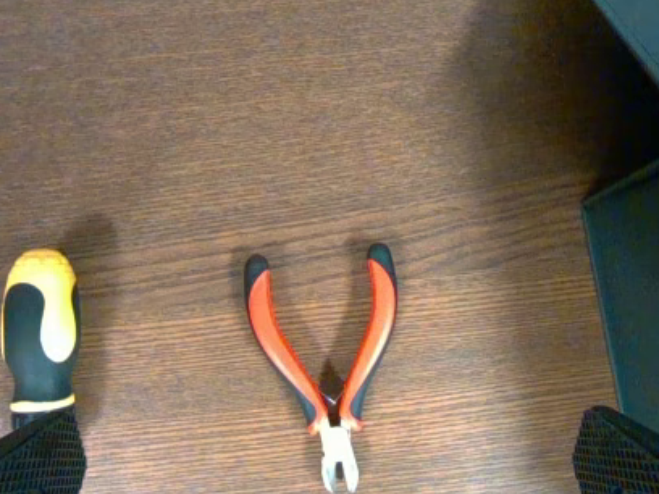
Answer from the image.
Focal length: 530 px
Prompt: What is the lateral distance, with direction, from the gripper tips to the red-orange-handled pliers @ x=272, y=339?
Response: Left 0.026 m

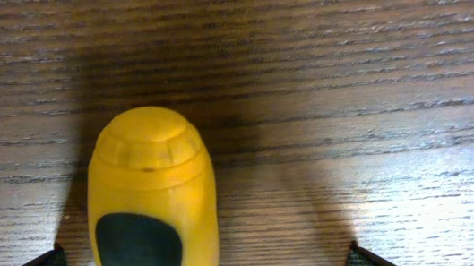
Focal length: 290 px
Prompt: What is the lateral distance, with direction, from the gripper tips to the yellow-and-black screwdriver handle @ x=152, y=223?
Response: Left 0.009 m

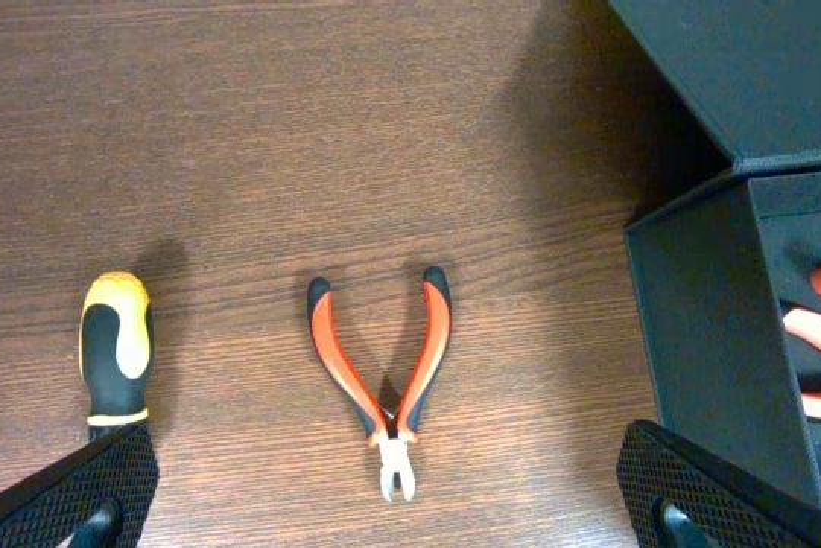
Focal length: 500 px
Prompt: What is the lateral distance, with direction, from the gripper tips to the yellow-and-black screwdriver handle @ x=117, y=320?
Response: Left 0.117 m

